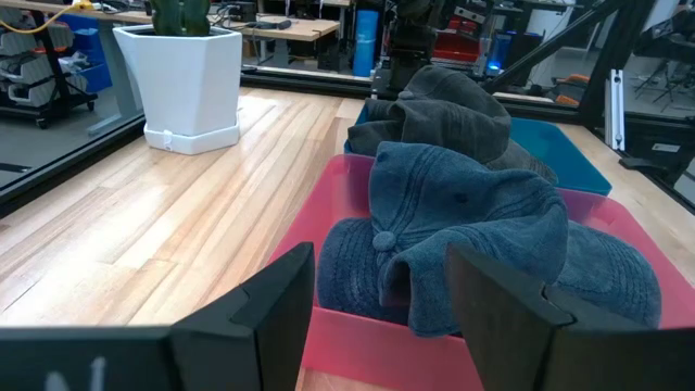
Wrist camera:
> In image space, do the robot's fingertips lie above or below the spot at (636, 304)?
above
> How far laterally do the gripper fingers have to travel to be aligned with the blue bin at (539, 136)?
right by 24.2 centimetres
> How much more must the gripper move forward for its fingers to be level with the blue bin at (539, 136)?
37.6 centimetres
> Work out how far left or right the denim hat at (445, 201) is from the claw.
right by 5.8 centimetres
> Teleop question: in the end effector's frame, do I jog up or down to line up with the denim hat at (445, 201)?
down
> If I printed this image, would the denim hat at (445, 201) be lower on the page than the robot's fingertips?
no
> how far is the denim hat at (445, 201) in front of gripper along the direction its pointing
14.2 centimetres
